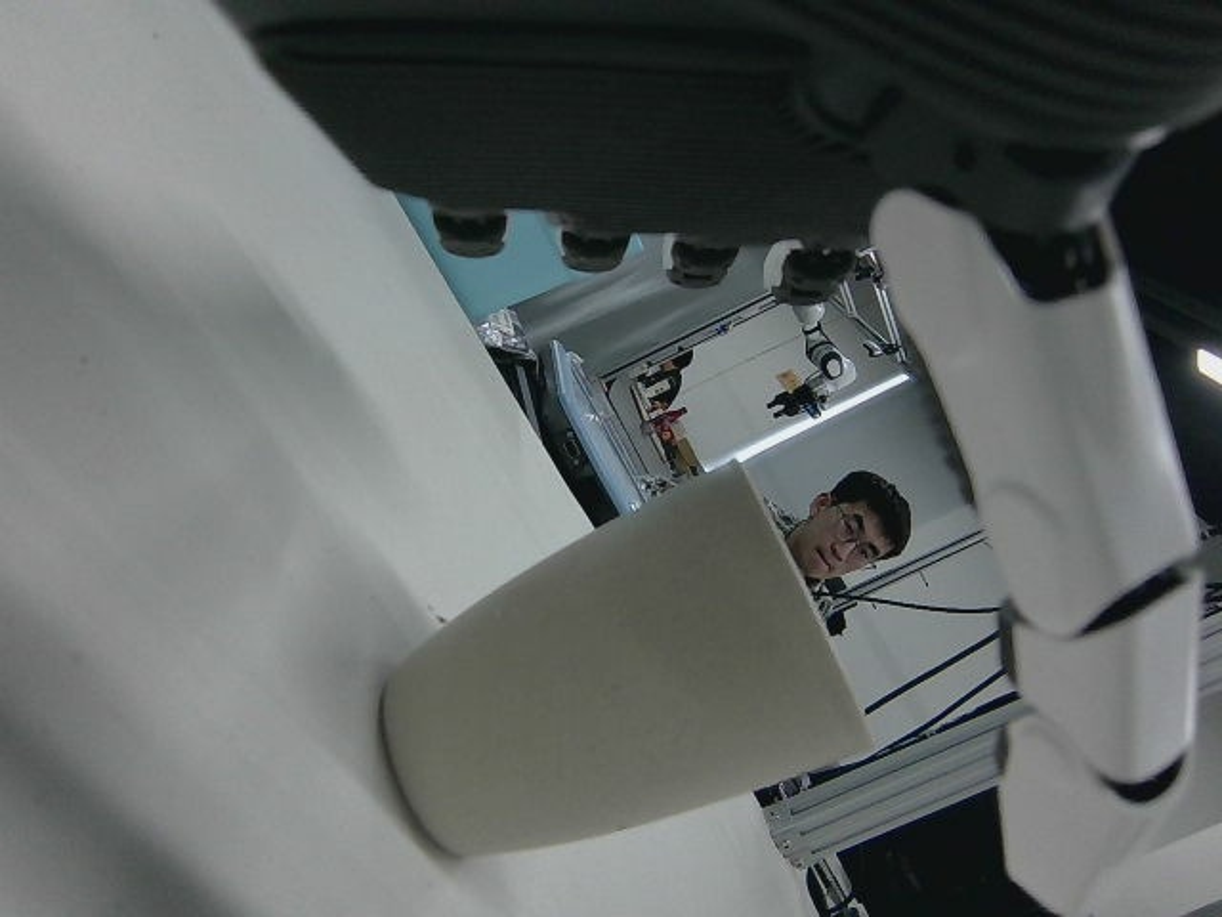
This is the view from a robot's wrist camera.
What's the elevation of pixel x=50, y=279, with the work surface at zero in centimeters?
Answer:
0.0
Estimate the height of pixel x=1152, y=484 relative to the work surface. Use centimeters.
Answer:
13.5
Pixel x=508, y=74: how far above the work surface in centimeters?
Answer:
10.1
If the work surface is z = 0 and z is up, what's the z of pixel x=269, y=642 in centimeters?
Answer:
0.0
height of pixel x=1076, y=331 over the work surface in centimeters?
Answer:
13.3
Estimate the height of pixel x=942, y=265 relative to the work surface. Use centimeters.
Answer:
12.7
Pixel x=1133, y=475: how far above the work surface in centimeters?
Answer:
13.4
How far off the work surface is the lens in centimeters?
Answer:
10.2
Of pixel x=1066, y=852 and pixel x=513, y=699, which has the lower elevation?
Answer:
pixel x=513, y=699
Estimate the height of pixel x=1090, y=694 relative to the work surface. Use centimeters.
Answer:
12.5
